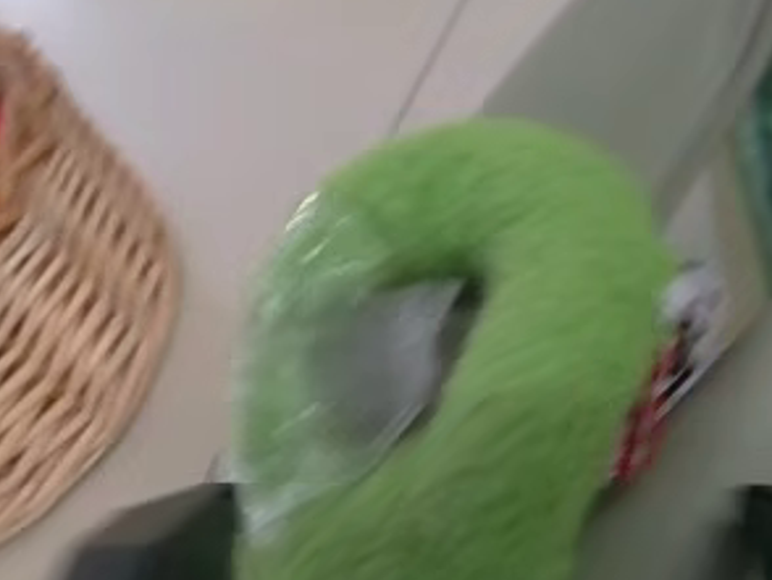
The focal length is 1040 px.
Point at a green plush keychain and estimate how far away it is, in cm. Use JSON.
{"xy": [384, 573], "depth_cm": 9.8}
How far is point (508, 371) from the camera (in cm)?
9.6
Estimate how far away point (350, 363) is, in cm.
10.8
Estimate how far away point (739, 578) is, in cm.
10.4
